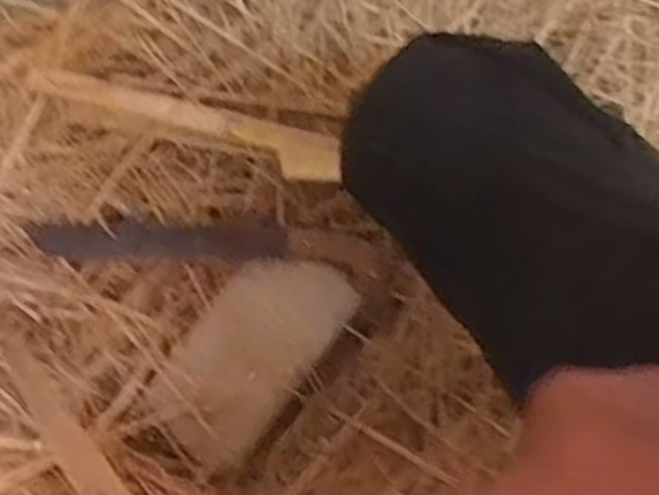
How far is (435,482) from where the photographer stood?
702 millimetres

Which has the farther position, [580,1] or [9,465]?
[580,1]

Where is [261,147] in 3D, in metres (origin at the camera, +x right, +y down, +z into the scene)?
(-0.061, -0.088, 0.715)

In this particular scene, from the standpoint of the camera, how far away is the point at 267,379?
696 millimetres

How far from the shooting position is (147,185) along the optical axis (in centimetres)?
74.3

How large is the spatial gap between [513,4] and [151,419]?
0.536 m

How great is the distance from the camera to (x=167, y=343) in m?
0.714

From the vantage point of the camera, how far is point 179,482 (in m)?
0.694

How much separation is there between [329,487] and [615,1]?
0.548 m

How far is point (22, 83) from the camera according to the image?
2.356 ft

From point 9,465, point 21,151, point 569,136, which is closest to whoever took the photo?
point 569,136

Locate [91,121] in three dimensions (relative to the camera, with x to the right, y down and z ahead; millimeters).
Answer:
(-217, -114, 727)

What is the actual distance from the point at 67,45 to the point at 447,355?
0.440 m

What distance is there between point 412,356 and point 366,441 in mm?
87

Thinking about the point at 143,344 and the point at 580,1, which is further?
the point at 580,1

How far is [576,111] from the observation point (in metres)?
0.508

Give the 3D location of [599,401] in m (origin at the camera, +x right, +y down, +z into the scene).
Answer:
(0.084, 0.048, 0.250)

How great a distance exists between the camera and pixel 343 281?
0.700 meters

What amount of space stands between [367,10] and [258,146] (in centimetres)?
18.2

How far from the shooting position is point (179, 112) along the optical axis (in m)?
0.713

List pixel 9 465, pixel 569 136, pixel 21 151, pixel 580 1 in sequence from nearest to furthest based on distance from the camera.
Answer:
1. pixel 569 136
2. pixel 9 465
3. pixel 21 151
4. pixel 580 1

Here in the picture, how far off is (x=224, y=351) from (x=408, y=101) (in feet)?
0.989
